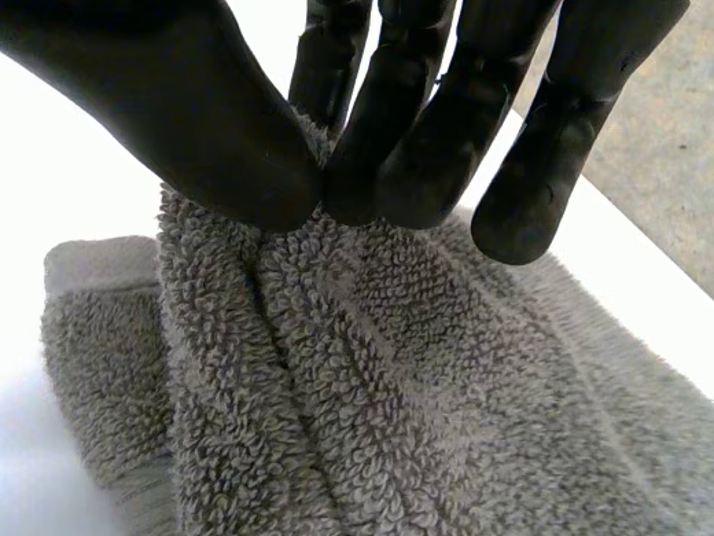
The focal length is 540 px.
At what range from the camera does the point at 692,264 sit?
0.619 meters

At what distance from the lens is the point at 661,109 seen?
2.135ft

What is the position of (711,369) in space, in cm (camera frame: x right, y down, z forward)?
(31.5, 9.0, 48.4)

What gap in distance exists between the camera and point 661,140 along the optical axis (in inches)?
25.57

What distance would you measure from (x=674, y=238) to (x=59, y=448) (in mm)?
649

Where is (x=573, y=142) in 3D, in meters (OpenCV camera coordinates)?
(0.045, -0.026, 0.114)

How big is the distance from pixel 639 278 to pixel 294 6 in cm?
49.1

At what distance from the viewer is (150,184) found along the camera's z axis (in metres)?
0.367

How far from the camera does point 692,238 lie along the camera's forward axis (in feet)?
2.034

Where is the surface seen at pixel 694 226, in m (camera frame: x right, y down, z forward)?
(0.383, -0.048, 0.619)

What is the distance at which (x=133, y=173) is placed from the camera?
369 millimetres

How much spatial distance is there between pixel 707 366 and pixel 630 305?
0.081 metres

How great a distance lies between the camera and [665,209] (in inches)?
25.30

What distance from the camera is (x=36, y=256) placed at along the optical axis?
0.302 metres

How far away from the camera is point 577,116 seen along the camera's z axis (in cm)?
11.5
